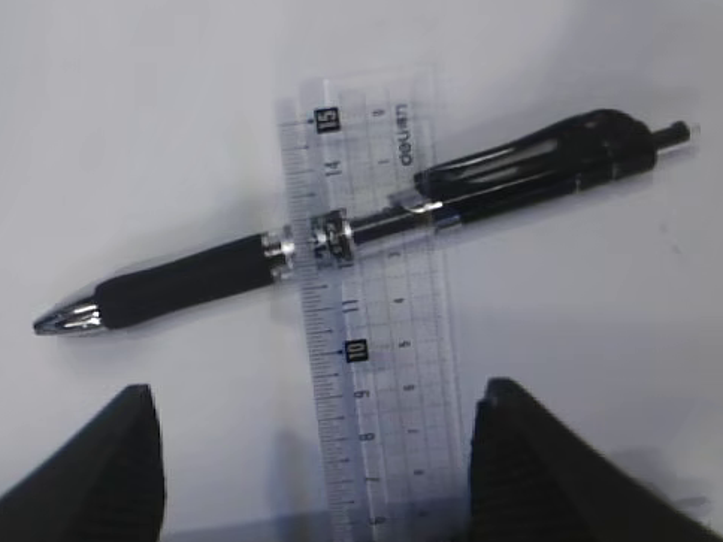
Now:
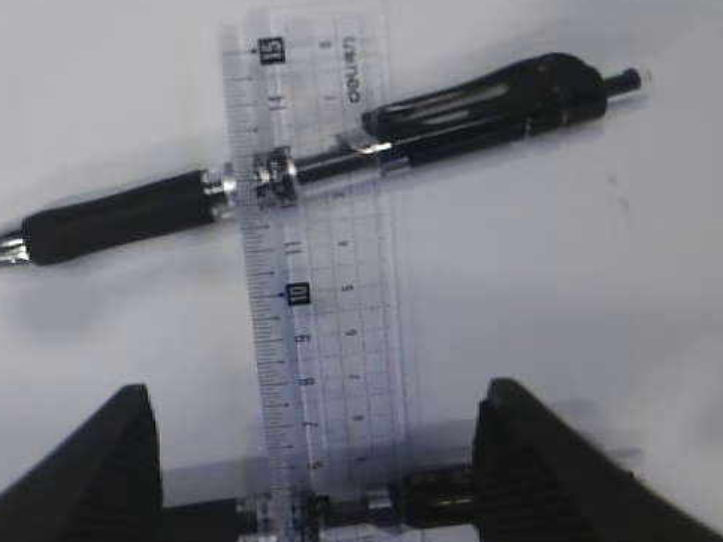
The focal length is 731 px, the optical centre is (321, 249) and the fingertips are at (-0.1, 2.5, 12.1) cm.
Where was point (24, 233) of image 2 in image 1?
[97, 299]
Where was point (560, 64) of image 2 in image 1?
[609, 120]
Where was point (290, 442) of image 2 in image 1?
[352, 498]
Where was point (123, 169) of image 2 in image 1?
[187, 235]
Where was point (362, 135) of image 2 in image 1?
[414, 195]
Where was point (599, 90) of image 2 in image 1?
[648, 143]
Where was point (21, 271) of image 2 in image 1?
[92, 335]
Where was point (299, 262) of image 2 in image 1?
[356, 319]
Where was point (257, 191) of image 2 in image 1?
[315, 253]
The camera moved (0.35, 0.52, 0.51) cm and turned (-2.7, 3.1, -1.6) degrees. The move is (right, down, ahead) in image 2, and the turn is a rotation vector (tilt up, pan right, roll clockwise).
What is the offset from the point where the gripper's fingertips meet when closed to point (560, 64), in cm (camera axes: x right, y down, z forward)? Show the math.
In image 1: (609, 120)
Lens distortion: small
Without the rotation = (609, 120) rotated by (2.7, -3.1, 1.6) degrees = (571, 95)
Disparity in y = 95 - 64 = 31 px
Pixels from centre = 95 - 249 = -154 px
Depth = (focal length * move down - pixels from centre * move ahead) / disparity = (731 * 0.52 - (-154) * 0.51) / 31 = (380.12 - (-78.54)) / 31 = 458.66 / 31 = 14.8 cm
Right of the camera = (x - centre x) * depth / focal length = (560 - 321) * 14.8 / 731 = 4.8 cm
Down from the camera = (y - centre y) * depth / focal length = (64 - 249) * 14.8 / 731 = -3.7 cm
From the fingertips = (right, down, depth) - fingertips = (4.8, -3.7, 14.8) - (-0.1, 2.5, 12.1) = (4.9, -6.2, 2.7) cm
Would the fingertips close on that exact spot? no
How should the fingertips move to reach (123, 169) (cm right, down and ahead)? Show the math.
In image 1: (187, 235)
Lens distortion: small
Without the rotation = (187, 235) rotated by (2.7, -3.1, 1.6) degrees = (146, 196)
Disparity in y = 196 - 169 = 27 px
Pixels from centre = 196 - 249 = -53 px
Depth = (focal length * move down - pixels from centre * move ahead) / disparity = (731 * 0.52 - (-53) * 0.51) / 27 = (380.12 - (-27.03)) / 27 = 407.15 / 27 = 15.1 cm
Right of the camera = (x - centre x) * depth / focal length = (123 - 321) * 15.1 / 731 = -4.1 cm
Down from the camera = (y - centre y) * depth / focal length = (169 - 249) * 15.1 / 731 = -1.7 cm
From the fingertips = (right, down, depth) - fingertips = (-4.1, -1.7, 15.1) - (-0.1, 2.5, 12.1) = (-4.0, -4.2, 3.0) cm
Would the fingertips close on that exact spot? no
